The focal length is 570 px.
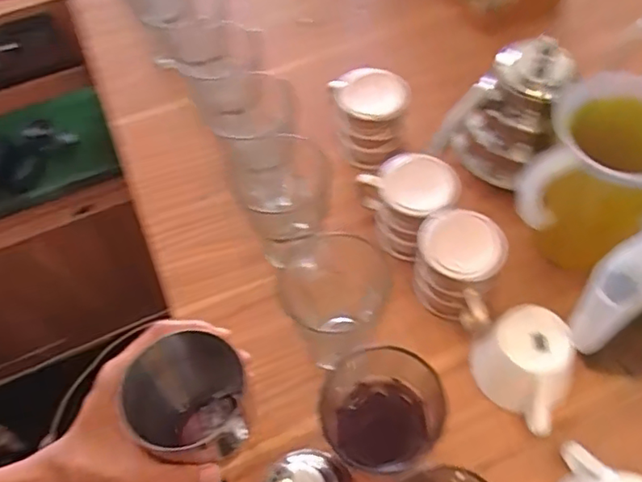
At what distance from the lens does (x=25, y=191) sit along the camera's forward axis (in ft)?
4.362

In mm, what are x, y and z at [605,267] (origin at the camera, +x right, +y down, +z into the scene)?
(184, 17, 357)

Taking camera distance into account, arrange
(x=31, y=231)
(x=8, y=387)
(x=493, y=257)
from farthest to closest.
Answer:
(x=8, y=387) > (x=31, y=231) > (x=493, y=257)

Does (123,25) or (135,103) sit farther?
(123,25)

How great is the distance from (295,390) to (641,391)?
31.7cm

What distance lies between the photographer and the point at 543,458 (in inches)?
18.93

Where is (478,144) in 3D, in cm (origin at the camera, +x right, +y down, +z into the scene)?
(17.5, -10.7, 62.2)

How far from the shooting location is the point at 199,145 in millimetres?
731

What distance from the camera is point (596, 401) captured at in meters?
0.502

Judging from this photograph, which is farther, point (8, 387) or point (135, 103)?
point (8, 387)

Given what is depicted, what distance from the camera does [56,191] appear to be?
1.312 metres

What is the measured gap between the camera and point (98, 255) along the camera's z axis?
1.367m

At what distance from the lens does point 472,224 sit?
51.4 cm

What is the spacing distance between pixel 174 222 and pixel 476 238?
0.341 m

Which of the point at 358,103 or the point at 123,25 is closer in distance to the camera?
the point at 358,103

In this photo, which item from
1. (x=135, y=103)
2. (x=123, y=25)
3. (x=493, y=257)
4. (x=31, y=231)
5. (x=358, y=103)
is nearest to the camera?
(x=493, y=257)

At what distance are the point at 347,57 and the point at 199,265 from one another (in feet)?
1.226

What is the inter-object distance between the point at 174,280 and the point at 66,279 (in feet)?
2.950

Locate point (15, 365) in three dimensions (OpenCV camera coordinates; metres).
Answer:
(-0.791, 0.322, 1.547)

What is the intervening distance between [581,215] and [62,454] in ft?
1.563

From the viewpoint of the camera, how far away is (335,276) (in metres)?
0.519

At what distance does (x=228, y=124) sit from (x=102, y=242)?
831 mm

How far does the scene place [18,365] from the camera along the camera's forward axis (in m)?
1.553
